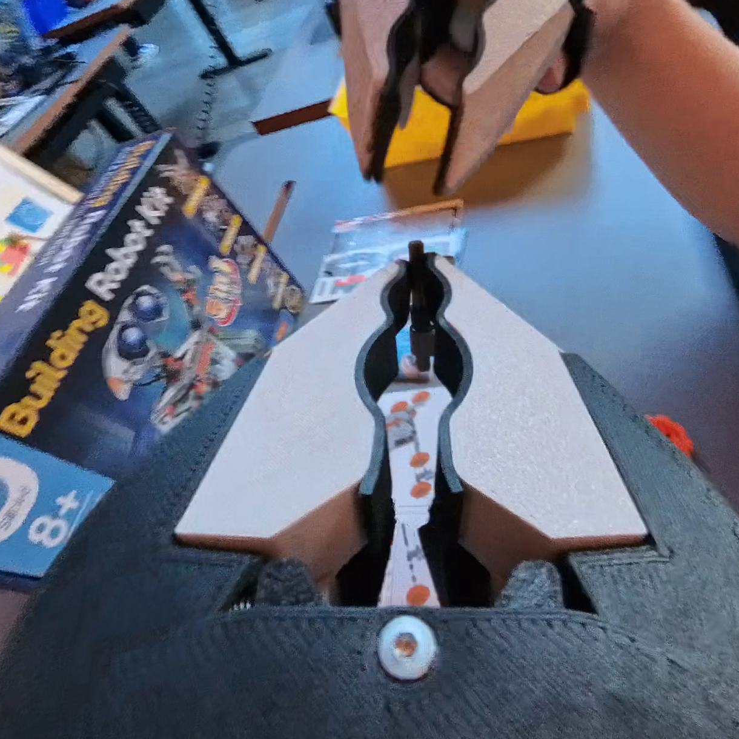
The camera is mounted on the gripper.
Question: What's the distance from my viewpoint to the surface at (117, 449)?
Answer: 35.6 cm

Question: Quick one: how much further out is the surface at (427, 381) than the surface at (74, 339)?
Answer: 10.9 cm

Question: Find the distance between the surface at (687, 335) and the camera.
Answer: 35.5 cm

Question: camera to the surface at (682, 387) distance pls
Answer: 34.1 cm

